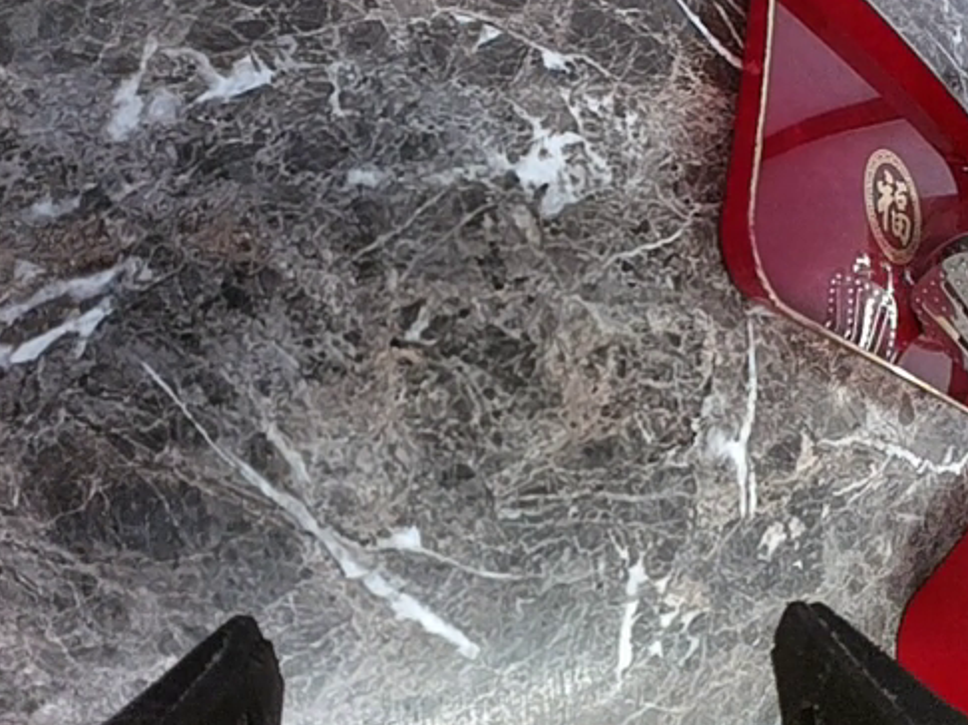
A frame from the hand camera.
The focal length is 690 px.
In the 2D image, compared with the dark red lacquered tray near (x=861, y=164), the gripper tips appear lower.
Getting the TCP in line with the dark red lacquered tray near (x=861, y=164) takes 15.4 cm right and 2.6 cm up.
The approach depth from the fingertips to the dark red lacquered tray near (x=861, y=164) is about 21.8 cm.
